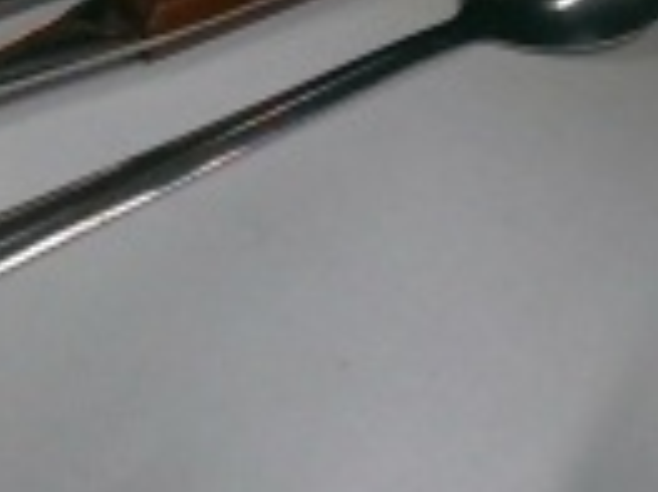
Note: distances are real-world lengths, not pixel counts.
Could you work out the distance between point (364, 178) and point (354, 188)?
~3 mm.

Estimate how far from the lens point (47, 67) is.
~160 mm.

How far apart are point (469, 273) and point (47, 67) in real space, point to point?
~68 mm.

